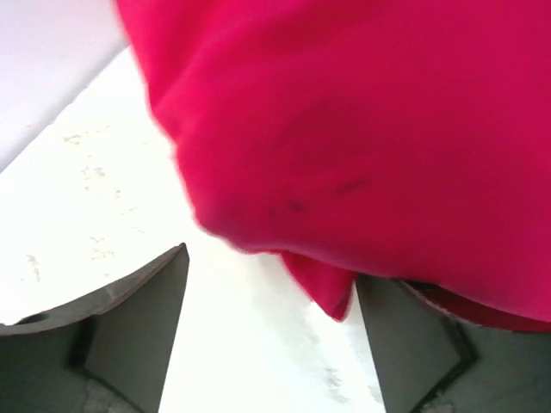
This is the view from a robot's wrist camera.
How big is the sideways gap from the hand to the cloth at (355, 137), and which way? I need it in centimetres. No need to be exact. Tell me briefly. 3 centimeters to the right.
What depth does the camera see the cloth at (355, 137) at? I need it in centimetres. No need to be exact. Tell me briefly. Looks like 11 centimeters.
